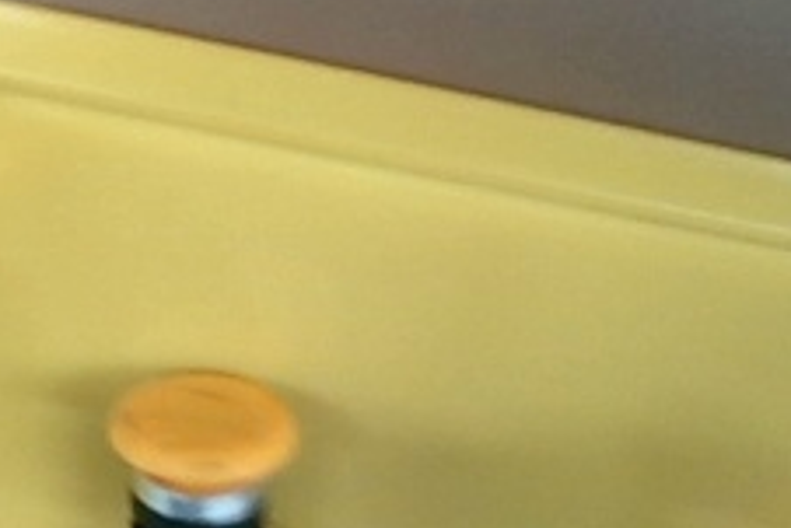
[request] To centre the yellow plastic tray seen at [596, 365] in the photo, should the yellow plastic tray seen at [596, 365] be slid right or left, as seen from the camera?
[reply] left
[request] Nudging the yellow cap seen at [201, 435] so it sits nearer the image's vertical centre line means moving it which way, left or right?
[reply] right
